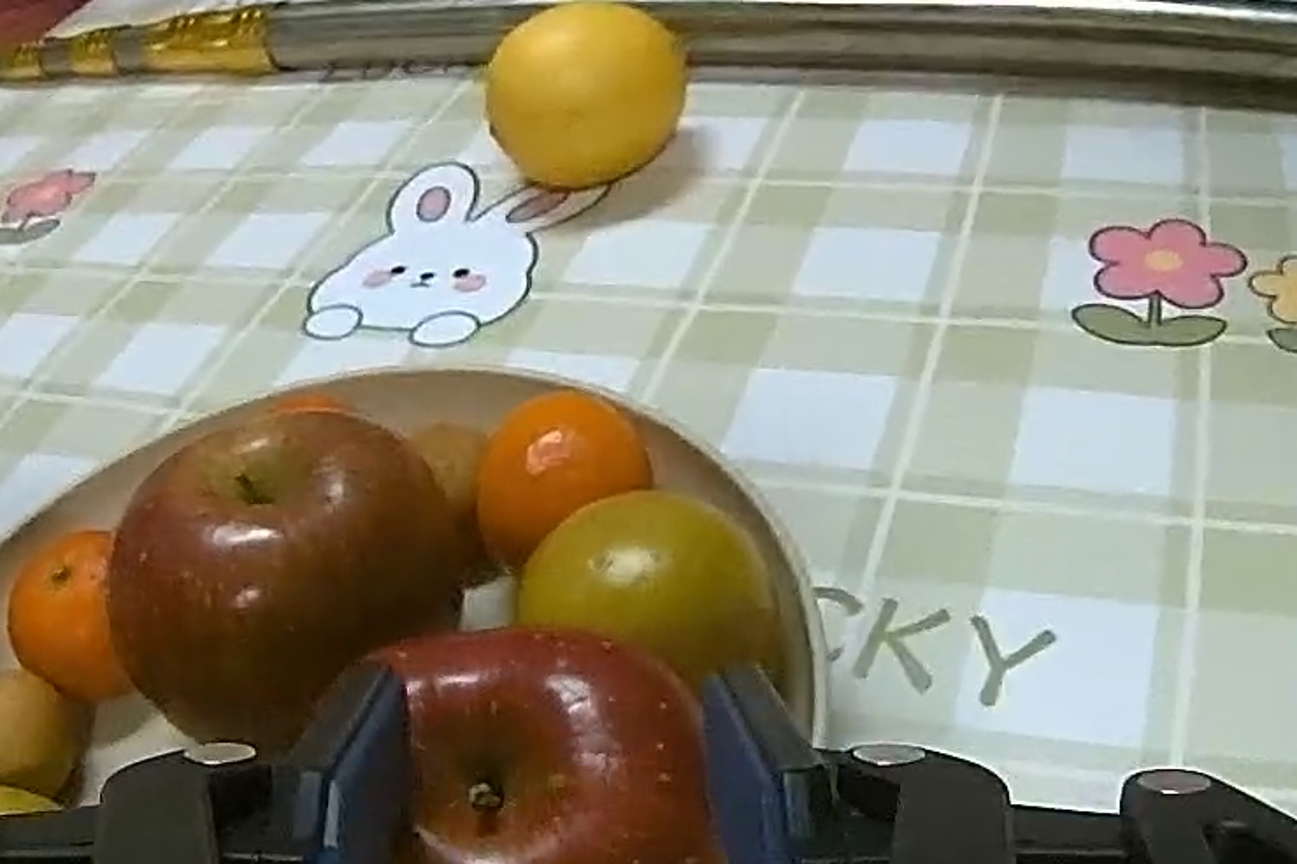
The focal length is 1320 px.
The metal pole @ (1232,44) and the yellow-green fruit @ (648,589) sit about 11 inches from each other.
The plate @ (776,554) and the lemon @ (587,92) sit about 7 inches from each other.
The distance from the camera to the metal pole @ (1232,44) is 14 inches.
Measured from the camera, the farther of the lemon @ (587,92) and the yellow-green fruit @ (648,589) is the lemon.
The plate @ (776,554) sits 9 inches from the camera.
